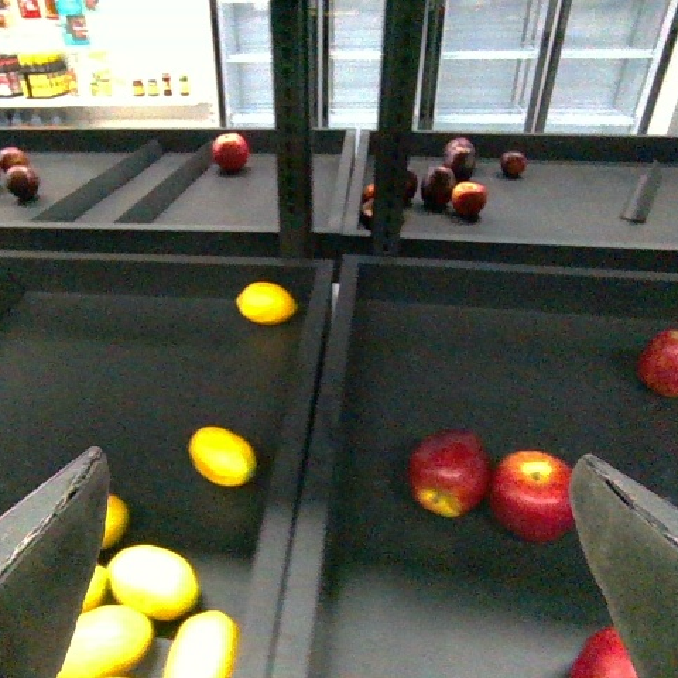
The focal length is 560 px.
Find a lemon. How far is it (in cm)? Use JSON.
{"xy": [262, 302], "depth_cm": 88.5}
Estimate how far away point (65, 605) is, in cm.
8.4
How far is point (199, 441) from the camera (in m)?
0.623
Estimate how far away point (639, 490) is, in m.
0.087
